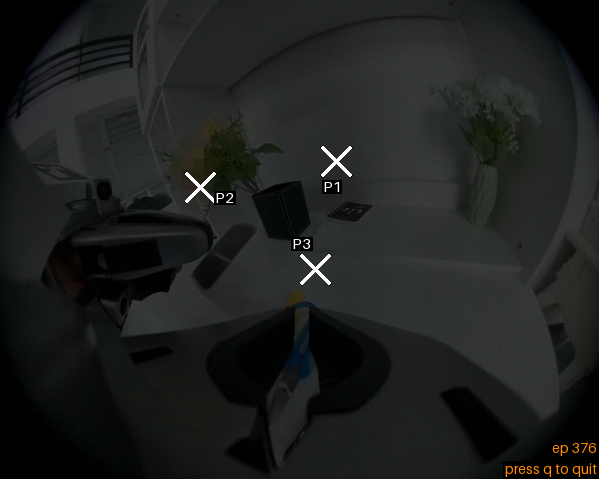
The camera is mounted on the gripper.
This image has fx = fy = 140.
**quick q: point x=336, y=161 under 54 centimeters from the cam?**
Yep.

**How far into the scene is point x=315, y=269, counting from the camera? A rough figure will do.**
23 centimeters.

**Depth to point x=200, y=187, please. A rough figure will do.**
18 centimeters.

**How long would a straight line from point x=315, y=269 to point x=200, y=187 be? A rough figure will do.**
22 centimeters.

